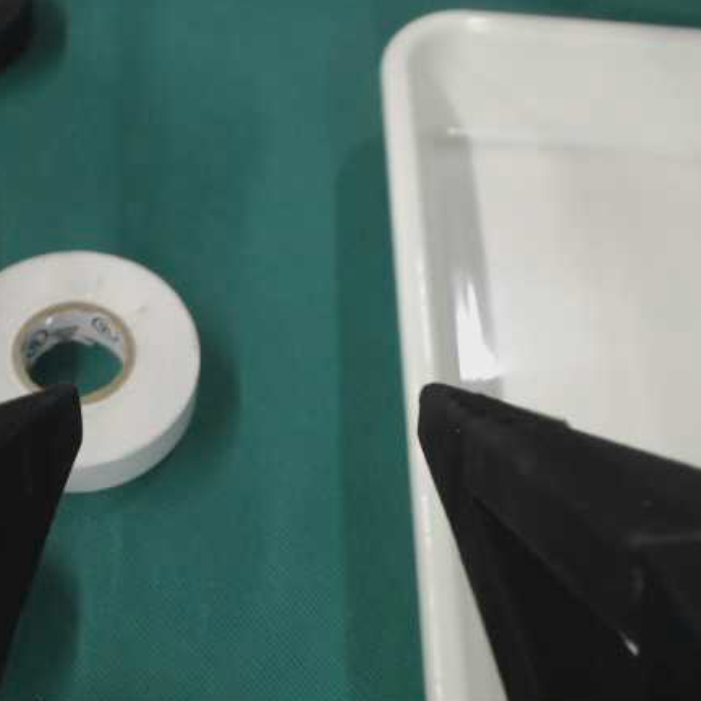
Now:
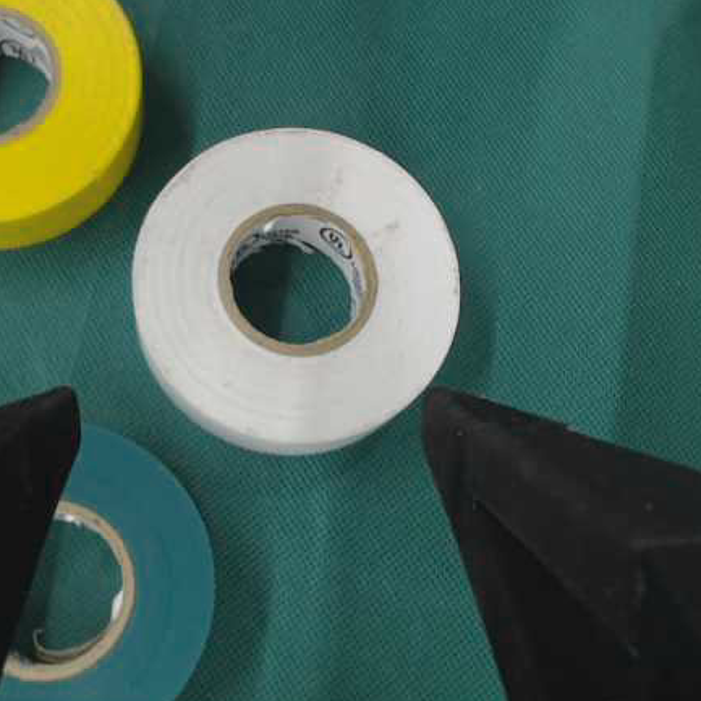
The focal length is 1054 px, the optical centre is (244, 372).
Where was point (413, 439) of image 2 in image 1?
[185, 469]
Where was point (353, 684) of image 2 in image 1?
[155, 658]
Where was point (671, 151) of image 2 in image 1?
[357, 246]
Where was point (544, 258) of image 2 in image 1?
[271, 329]
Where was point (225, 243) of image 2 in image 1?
[16, 334]
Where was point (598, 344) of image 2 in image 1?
[320, 383]
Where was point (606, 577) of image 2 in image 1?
on the gripper
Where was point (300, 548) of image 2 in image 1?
[101, 560]
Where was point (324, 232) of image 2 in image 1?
[95, 322]
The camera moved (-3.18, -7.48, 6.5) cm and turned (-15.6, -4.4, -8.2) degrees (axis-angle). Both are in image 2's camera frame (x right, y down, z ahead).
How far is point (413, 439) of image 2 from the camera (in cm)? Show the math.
Match in image 1: (185, 469)
Lens distortion: small
With the camera's turn undone = (185, 469) rotated by (15.6, 4.4, 8.2) degrees = (273, 177)
Shift in y = 177 − 439 = -262 px
Pixels from centre = 177 − 372 = -195 px
Depth = (focal length × move down − pixels from centre × move ahead) ÷ shift = (1054 × (-7.48) − (-195) × 6.5) ÷ (-262) = (-7883.92 − (-1267.5)) ÷ (-262) = -6616.42 ÷ (-262) = 25.3 cm
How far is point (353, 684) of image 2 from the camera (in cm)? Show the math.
Match in image 1: (155, 658)
Lens distortion: small
With the camera's turn undone = (155, 658) rotated by (15.6, 4.4, 8.2) degrees = (220, 355)
Shift in y = 355 − 684 = -329 px
Pixels from centre = 355 − 372 = -17 px
Depth = (focal length × move down − pixels from centre × move ahead) ÷ shift = (1054 × (-7.48) − (-17) × 6.5) ÷ (-329) = (-7883.92 − (-110.5)) ÷ (-329) = -7773.42 ÷ (-329) = 23.6 cm
